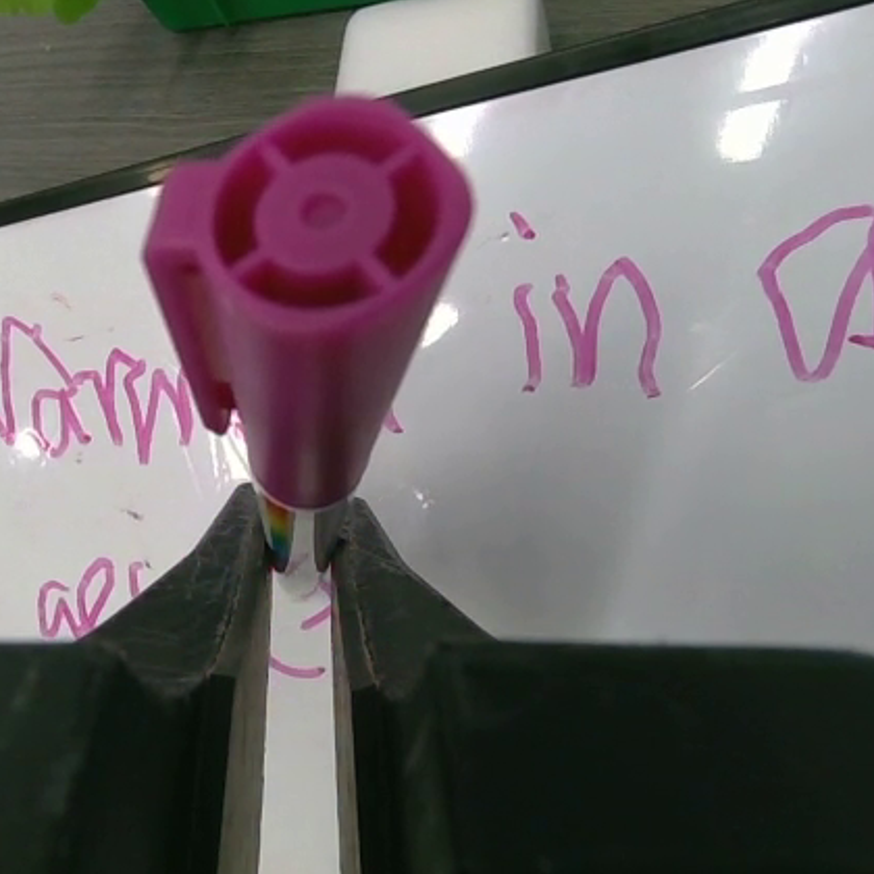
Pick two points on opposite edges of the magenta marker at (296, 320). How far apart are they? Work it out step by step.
Physical size ≈ 1.9 cm
Edges: (145, 256), (407, 367)
Apparent size = √((407 − 145)² + (367 − 256)²) = 285 px
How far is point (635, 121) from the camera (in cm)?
14.5
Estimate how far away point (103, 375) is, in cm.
19.8
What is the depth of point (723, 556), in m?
0.158
